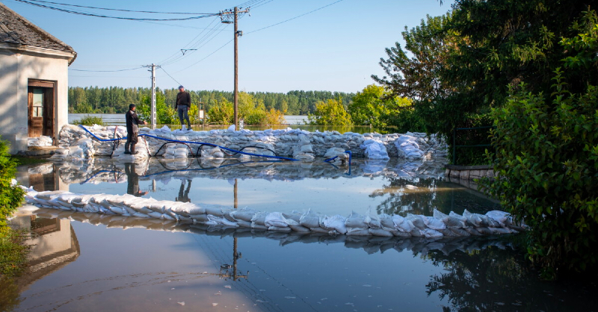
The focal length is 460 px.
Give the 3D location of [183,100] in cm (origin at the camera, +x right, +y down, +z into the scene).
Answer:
(-470, -227, 1881)

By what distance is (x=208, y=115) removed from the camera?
2061 inches

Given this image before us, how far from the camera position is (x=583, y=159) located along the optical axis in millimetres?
4121

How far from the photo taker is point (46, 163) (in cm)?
1434

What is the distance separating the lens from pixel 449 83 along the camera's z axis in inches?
444

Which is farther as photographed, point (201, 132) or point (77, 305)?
point (201, 132)

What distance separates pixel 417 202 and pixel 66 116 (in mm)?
14449

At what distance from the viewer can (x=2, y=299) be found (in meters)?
3.88

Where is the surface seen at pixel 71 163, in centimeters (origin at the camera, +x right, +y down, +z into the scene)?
(-707, 24, 1434)

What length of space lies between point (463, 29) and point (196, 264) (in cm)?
883

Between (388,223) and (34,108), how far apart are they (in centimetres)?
1559

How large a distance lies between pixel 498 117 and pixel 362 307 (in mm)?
2626

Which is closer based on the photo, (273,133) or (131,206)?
(131,206)

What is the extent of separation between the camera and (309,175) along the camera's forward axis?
40.1ft

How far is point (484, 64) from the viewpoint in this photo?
988 cm

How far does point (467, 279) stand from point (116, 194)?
6.04 m

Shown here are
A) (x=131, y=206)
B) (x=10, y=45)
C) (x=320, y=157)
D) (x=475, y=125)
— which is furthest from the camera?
(x=320, y=157)

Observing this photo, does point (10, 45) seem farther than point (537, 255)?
Yes

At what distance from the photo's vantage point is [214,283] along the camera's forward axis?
4367 millimetres

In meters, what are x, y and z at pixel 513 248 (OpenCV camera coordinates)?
(2.60, 1.12, 5.61)

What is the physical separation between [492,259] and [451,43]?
19.7 meters

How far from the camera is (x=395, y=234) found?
20.0 feet

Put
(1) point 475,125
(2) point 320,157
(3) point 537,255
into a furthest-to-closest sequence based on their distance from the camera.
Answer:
1. (2) point 320,157
2. (1) point 475,125
3. (3) point 537,255
